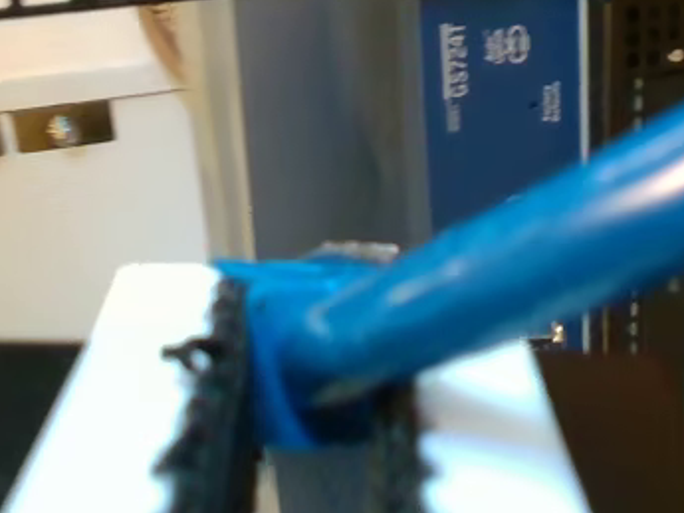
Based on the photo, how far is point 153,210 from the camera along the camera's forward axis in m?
3.006

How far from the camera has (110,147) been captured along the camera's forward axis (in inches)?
116.97

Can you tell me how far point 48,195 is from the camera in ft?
9.734

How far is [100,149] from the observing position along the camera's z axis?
2.969 metres

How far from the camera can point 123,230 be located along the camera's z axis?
3.007 metres

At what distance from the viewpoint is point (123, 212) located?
300.0cm
